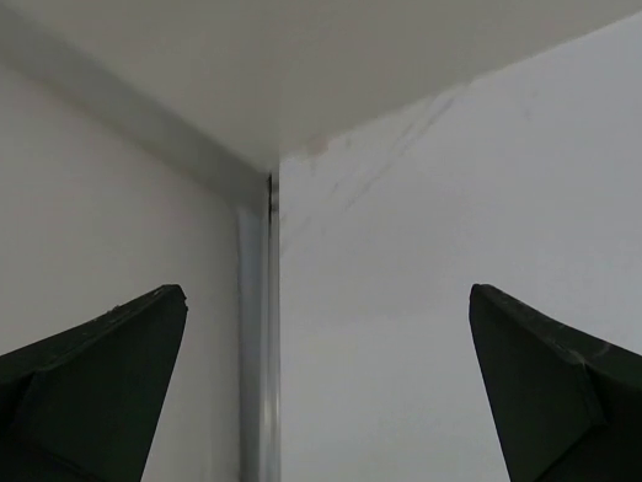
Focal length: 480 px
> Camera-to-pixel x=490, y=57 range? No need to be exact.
Roughly 46 cm
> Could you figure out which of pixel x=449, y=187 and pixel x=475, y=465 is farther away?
Pixel x=449, y=187
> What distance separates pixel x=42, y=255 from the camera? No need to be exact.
Roughly 42 cm
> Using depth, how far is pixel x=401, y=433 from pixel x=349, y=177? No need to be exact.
Roughly 27 cm
